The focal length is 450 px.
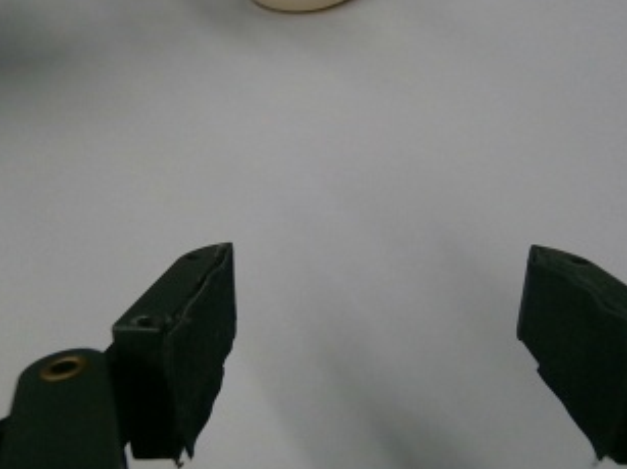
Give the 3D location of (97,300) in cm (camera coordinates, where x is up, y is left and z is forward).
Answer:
(-3.0, 9.8, 20.6)

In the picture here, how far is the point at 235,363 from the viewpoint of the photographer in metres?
0.179

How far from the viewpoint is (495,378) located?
0.532ft

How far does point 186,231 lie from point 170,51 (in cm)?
16.5

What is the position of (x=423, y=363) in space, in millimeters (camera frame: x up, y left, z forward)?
(-50, -43, 169)

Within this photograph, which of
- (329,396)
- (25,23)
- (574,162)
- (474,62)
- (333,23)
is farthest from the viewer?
(25,23)

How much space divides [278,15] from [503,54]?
0.164 metres

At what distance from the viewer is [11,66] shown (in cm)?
32.9

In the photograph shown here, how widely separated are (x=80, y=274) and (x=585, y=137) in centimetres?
26.3

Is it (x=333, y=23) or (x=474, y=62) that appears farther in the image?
(x=333, y=23)

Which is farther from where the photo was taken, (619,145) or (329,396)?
(619,145)

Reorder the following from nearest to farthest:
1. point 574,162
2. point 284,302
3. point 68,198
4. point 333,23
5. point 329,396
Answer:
point 329,396 < point 284,302 < point 574,162 < point 68,198 < point 333,23

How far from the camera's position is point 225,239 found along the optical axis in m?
0.217

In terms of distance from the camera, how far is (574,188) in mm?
208

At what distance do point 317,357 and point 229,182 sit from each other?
10.9cm

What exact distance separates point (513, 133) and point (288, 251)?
13.7 cm

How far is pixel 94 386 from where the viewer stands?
0.064 m

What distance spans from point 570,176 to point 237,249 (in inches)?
6.56

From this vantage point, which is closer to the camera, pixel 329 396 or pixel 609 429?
pixel 609 429

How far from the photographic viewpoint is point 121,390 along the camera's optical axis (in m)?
0.071

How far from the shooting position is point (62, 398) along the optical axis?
6.2 cm

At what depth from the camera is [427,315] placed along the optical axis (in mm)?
181

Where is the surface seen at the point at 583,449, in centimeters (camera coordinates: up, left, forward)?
(-7.3, -9.1, 14.4)
